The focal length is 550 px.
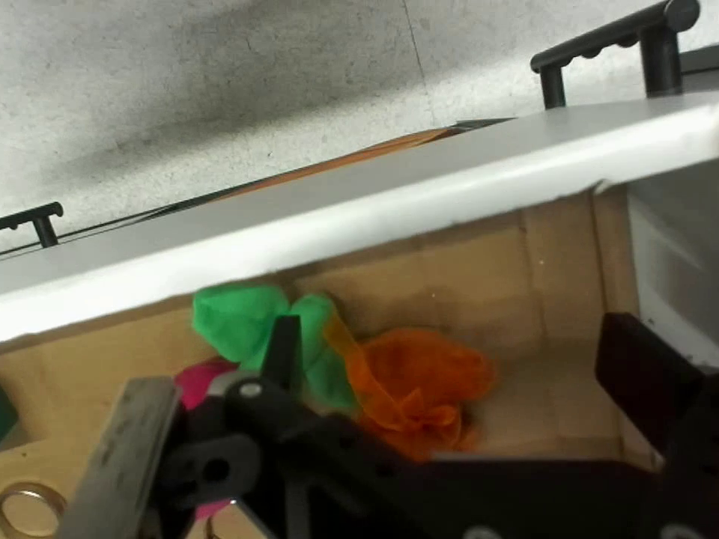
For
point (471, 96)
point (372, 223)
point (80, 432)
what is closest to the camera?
point (372, 223)

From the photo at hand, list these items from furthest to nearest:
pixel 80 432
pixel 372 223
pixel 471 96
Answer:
pixel 471 96
pixel 80 432
pixel 372 223

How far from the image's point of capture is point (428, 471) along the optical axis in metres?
0.085

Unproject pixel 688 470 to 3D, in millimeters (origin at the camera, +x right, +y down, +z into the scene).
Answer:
(49, 30, 83)

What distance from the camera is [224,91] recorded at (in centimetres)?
68.1

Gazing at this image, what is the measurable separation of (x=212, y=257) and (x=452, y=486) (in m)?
0.089

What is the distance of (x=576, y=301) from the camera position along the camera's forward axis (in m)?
0.215

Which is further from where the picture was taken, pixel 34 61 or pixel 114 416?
pixel 34 61

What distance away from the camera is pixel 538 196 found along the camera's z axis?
14.0cm

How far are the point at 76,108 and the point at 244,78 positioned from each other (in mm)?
221

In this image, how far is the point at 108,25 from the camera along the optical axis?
0.661 meters

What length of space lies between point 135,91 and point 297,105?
204 mm

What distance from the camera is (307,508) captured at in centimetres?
9.7

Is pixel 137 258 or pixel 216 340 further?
pixel 216 340

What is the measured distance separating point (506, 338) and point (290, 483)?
146 mm

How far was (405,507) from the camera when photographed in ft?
0.245

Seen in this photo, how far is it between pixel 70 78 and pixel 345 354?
647mm

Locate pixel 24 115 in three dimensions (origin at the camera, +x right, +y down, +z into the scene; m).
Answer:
(-0.428, -0.197, 0.697)

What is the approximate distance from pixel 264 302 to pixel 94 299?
68 millimetres

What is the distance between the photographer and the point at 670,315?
0.178m

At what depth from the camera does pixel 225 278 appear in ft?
0.474

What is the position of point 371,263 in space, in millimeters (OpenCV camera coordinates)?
(4, -2, 215)

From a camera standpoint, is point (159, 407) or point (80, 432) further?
point (80, 432)
